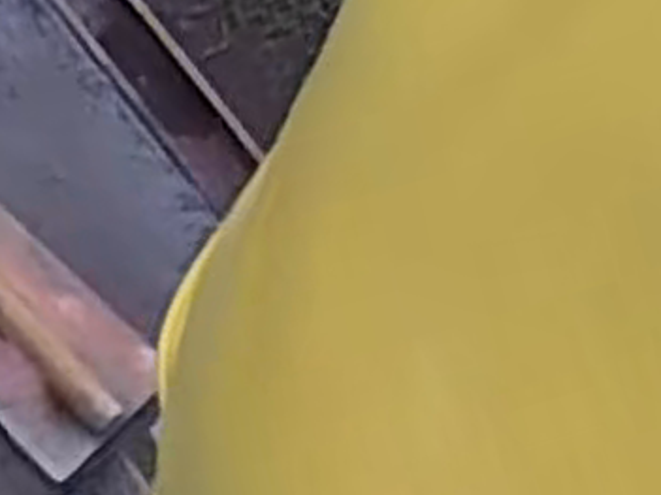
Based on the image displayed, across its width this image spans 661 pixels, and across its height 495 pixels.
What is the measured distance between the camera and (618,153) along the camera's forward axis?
25.7 centimetres

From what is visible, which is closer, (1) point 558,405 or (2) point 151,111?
(1) point 558,405

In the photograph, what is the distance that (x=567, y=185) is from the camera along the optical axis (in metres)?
0.268

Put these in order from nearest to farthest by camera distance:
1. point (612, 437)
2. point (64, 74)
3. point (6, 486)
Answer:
point (612, 437) → point (6, 486) → point (64, 74)

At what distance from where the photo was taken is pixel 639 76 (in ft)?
0.818

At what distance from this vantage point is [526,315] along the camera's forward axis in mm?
284

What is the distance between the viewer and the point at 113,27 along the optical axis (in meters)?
1.545

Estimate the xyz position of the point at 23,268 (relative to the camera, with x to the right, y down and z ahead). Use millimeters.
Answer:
(-297, 20, 1435)

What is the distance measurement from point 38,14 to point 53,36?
0.094ft

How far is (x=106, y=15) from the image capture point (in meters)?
1.541

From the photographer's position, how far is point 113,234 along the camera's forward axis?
146.8 centimetres

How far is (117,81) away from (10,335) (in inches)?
11.54

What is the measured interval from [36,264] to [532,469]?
3.918 ft

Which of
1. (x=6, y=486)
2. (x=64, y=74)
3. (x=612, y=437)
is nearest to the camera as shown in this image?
(x=612, y=437)

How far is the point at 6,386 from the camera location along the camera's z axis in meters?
1.392

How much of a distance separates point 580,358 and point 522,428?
2.4cm

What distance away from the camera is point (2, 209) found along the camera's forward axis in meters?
1.449

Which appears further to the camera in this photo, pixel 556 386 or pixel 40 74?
pixel 40 74

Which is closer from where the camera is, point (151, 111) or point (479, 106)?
point (479, 106)

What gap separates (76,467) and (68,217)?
0.828 feet

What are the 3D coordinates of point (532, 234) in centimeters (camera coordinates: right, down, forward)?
(3.7, -0.2, 27.9)

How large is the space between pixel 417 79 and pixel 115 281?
1.170m

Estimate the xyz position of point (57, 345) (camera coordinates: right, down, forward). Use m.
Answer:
(-0.259, 0.093, 1.411)
